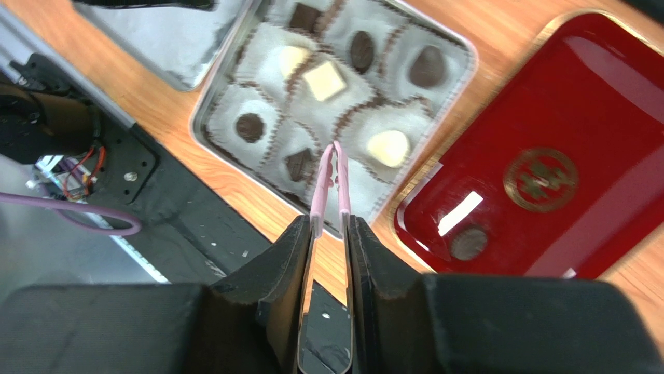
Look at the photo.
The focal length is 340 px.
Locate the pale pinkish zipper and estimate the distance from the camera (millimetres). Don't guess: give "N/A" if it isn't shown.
N/A

